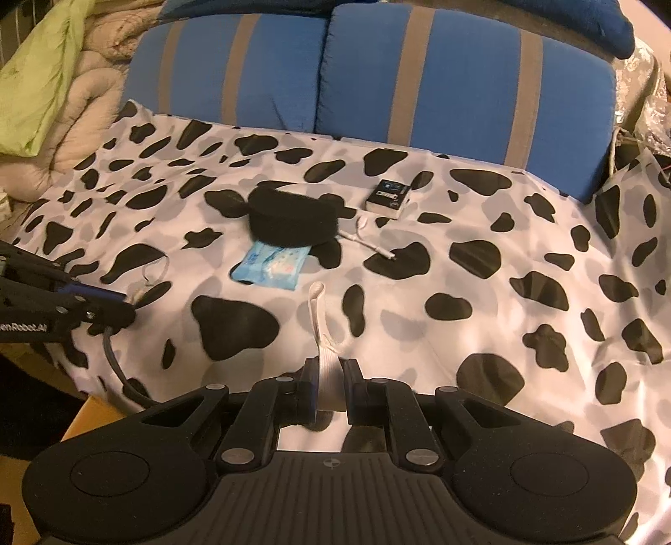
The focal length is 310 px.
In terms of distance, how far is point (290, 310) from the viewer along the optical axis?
12.75 inches

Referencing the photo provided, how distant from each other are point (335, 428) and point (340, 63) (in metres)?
0.61

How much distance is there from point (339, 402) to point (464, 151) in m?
0.53

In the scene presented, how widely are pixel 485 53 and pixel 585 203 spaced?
32.6 centimetres

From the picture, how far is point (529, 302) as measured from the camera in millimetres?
315

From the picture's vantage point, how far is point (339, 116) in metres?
0.56

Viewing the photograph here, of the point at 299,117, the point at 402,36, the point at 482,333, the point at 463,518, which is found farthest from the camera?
the point at 299,117

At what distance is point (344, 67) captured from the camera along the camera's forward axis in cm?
49.4

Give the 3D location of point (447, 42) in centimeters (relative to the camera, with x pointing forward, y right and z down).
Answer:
(39.6, 20.6, -44.1)

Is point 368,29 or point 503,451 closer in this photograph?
point 503,451

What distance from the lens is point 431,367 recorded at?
10.61 inches

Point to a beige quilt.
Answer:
(80, 105)

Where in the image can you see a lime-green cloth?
[38, 92]

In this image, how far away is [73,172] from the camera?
546mm

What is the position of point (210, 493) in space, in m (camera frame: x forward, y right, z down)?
(0.046, -0.022, 0.037)

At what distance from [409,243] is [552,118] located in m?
0.37

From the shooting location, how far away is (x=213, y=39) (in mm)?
513

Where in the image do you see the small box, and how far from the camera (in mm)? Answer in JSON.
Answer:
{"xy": [388, 194], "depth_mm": 445}

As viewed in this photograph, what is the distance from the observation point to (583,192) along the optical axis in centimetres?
41.8

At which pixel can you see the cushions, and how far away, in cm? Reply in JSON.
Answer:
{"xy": [440, 76], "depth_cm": 43.1}

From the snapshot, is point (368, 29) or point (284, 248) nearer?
point (284, 248)

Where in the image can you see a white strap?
(322, 336)
